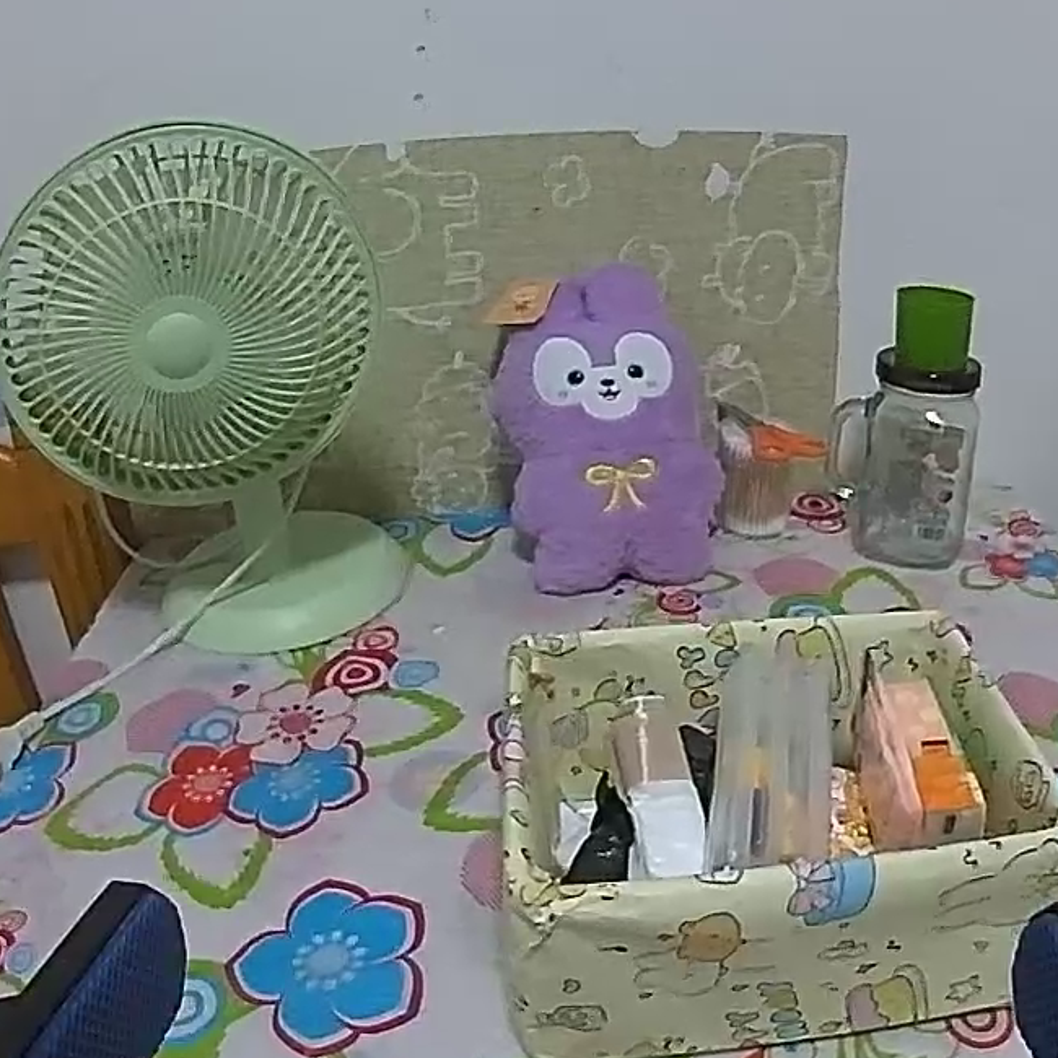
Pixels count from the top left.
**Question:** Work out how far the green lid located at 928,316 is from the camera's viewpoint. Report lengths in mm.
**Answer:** about 595 mm

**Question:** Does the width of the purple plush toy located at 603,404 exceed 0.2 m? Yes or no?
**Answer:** no

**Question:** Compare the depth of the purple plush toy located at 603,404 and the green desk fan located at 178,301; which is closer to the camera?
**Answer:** the green desk fan

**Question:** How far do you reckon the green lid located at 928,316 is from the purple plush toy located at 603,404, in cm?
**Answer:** about 21.8 cm

